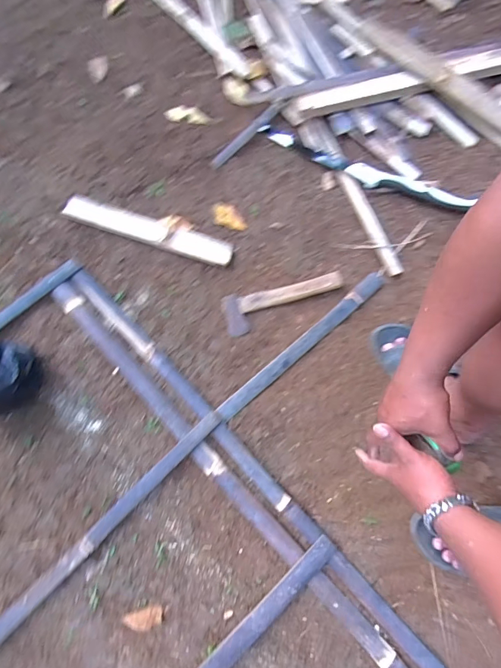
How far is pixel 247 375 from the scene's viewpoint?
828 millimetres

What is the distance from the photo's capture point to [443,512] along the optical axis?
42.1 cm

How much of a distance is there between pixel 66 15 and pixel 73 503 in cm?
128.9

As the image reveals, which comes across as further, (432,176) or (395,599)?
(432,176)

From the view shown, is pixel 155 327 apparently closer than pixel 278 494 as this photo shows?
No

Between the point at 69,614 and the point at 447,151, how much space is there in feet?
4.208

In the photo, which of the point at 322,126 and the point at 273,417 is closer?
the point at 273,417

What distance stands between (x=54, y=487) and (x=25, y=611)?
0.206m

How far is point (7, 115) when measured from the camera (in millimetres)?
1005

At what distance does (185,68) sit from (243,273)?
615 mm

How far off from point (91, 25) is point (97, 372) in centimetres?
100.4

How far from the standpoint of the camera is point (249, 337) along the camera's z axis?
84.8 centimetres

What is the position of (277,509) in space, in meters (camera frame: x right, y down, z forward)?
(0.053, 0.342, 0.749)

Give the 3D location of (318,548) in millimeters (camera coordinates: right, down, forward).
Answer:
(126, 400, 720)

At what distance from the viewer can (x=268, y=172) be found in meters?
0.965

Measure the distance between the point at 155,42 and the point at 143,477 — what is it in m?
1.122

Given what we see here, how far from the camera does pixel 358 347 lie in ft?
2.768

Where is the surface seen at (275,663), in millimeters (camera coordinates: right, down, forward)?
(45, 594, 695)

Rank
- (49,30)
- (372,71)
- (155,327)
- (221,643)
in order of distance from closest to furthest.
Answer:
(221,643)
(155,327)
(372,71)
(49,30)

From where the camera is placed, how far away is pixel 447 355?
0.417 m

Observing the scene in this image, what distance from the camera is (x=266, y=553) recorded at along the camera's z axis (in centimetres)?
74.4

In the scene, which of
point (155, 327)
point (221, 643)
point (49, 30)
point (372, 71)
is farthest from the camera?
point (49, 30)

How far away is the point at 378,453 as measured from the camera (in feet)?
1.740
